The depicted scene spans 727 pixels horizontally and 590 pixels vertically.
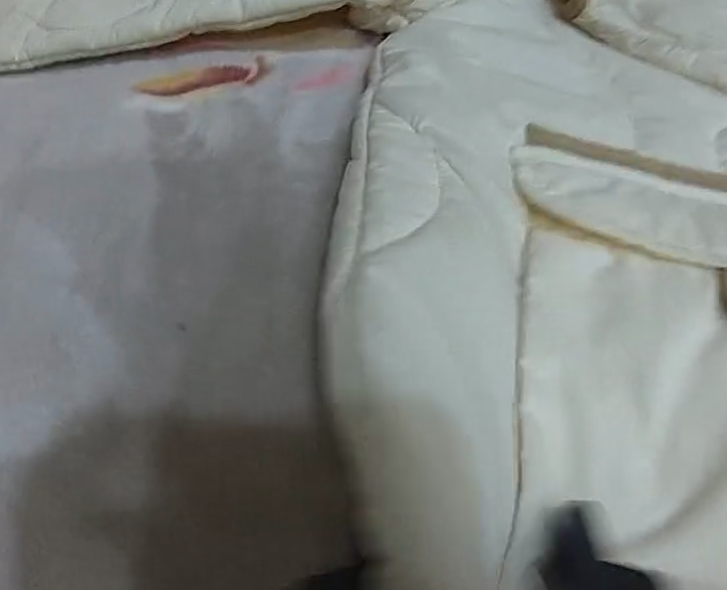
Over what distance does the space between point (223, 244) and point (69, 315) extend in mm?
50

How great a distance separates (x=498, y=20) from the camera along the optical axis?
24.1cm

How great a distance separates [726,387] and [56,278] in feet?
0.635

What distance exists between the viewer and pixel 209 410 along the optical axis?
0.483ft

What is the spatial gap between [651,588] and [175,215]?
0.164m

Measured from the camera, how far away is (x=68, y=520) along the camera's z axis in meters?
0.126

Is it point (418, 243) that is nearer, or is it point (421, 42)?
point (418, 243)

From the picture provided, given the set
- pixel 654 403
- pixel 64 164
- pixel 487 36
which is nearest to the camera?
pixel 654 403

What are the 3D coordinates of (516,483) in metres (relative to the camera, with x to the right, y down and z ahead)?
(0.032, 0.040, 0.122)

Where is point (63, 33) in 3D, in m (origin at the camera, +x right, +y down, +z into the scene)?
(-0.147, -0.125, 0.248)

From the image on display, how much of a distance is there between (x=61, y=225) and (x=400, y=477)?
0.136m

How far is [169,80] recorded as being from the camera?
0.229m

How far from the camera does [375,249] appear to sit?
0.514ft

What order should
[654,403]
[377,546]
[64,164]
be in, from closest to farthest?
[377,546] < [654,403] < [64,164]

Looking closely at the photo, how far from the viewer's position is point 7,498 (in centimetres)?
12.7

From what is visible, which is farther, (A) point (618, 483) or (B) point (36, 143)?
(B) point (36, 143)

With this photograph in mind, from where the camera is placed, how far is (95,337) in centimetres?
15.7

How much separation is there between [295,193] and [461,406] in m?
0.097

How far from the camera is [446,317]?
0.143m

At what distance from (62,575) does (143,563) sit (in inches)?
0.83

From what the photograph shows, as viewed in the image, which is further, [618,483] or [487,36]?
[487,36]

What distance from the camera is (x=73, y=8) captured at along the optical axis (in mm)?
258

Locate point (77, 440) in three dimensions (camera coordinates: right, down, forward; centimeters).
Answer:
(-7.3, 3.3, 13.8)
